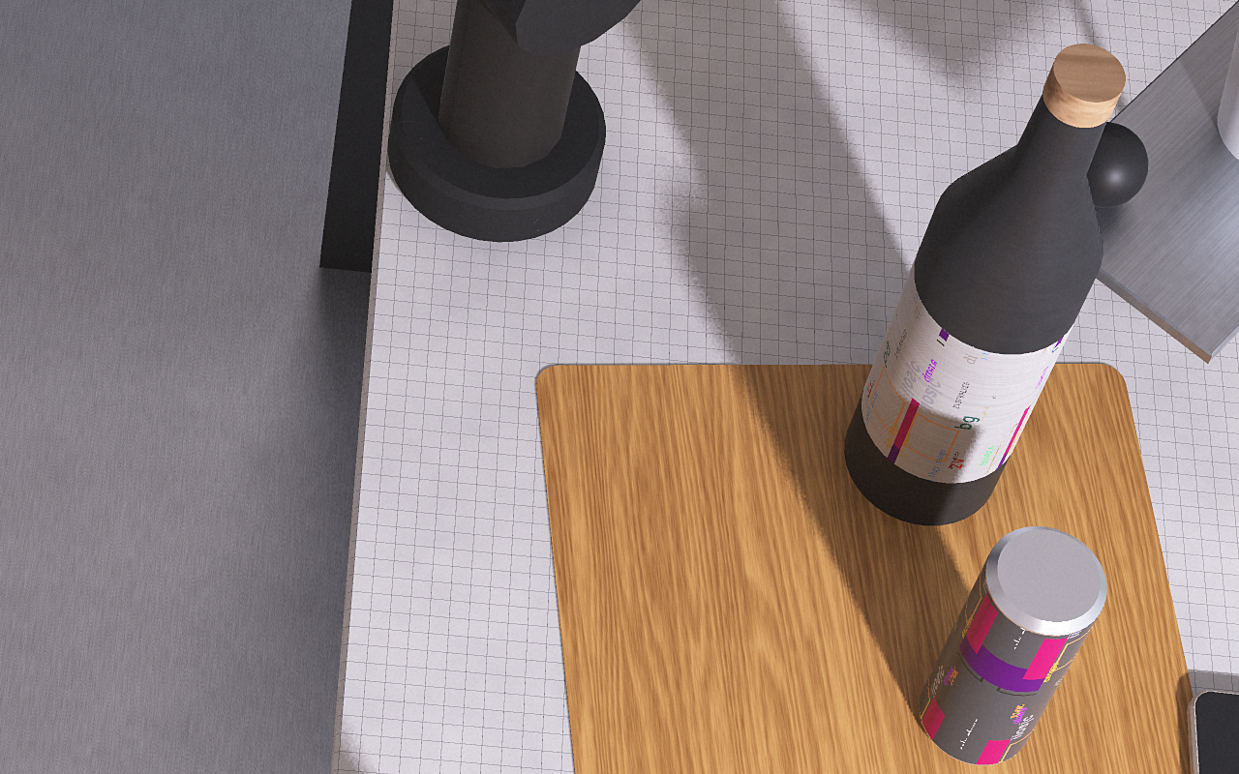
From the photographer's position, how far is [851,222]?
5.310ft

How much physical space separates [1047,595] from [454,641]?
27.6cm

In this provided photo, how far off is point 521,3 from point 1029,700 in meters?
0.38

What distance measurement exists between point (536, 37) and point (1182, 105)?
1.056 feet

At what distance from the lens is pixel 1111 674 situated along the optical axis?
58.95 inches

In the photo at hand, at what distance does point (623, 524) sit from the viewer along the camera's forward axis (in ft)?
4.93

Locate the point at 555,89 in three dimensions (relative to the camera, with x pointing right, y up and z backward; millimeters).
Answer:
(-31, 141, -1520)

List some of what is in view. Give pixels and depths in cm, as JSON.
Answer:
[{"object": "bottle", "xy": [986, 308], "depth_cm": 137.7}]

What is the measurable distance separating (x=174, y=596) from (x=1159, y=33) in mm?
1063

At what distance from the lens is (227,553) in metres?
2.52

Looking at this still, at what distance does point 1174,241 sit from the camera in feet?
4.90

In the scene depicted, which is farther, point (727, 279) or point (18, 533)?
point (18, 533)

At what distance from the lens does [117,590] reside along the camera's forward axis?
2490 mm

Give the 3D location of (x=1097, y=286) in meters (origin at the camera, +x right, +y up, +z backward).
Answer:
(0.241, 0.051, -1.620)

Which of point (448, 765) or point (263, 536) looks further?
point (263, 536)

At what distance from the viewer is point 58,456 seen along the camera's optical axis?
2546mm

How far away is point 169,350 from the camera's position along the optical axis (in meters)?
2.62

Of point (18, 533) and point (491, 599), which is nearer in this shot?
point (491, 599)
